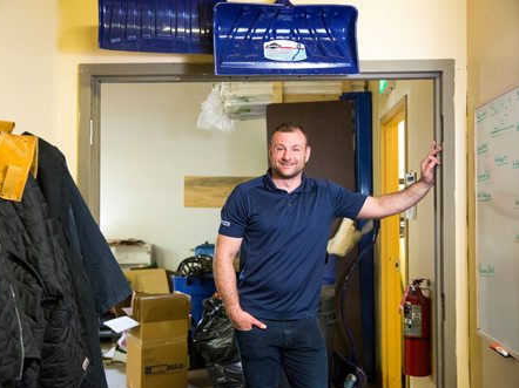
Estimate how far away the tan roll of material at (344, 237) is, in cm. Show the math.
Edges: (353, 220), (332, 254)
Physical size: about 27.6 cm
Apparent size = sqrt((353 - 332)^2 + (254 - 220)^2) = 40 px
Focal length: about 500 px
Depth = focal length * physical size / apparent size = 500 * 27.6 / 40 = 345.0 cm
